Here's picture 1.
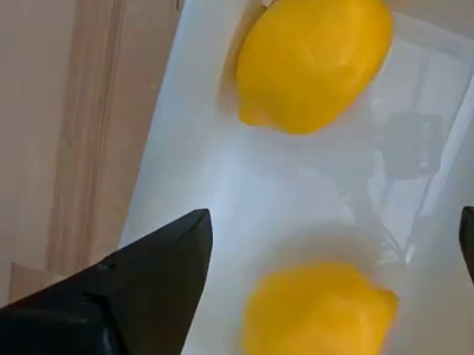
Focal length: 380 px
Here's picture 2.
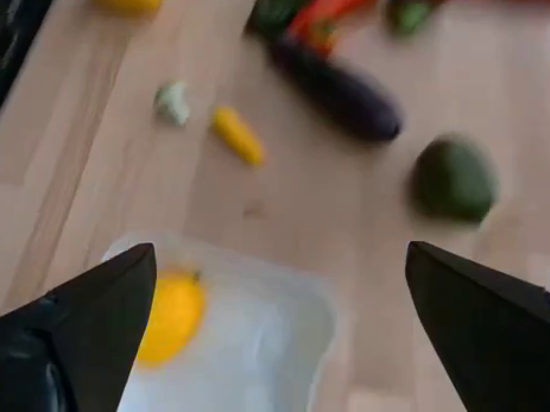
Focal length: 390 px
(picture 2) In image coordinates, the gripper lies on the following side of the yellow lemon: right.
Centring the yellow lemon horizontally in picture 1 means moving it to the left.
